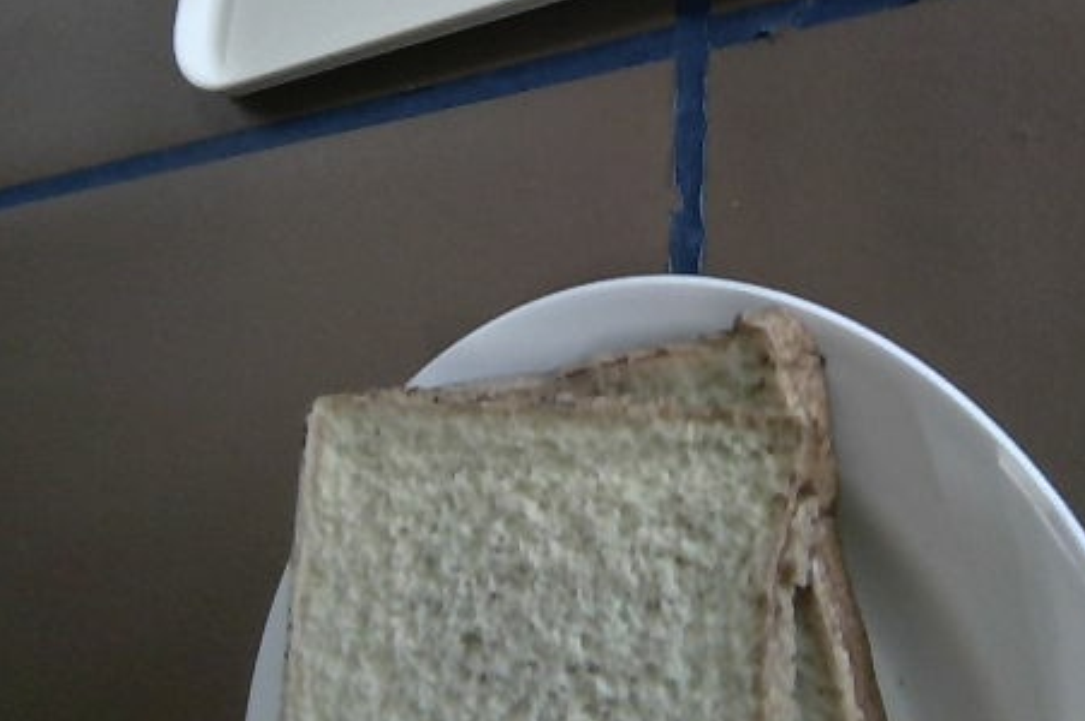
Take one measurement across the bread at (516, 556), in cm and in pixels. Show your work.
Real span ≈ 10.7 cm
Opposite edges: (294, 556), (838, 556)
Apparent span = 838 − 294 = 544 px
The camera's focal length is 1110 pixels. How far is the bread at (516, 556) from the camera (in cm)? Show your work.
Depth = focal length × real span / apparent span = 1110 × 10.7 / 544 = 21.8 cm
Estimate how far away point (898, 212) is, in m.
0.25
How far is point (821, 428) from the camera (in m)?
0.21
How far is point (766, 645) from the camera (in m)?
0.19
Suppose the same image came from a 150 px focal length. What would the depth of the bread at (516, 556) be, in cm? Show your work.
Depth = focal length × real span / apparent span = 150 × 10.7 / 544 = 3.0 cm
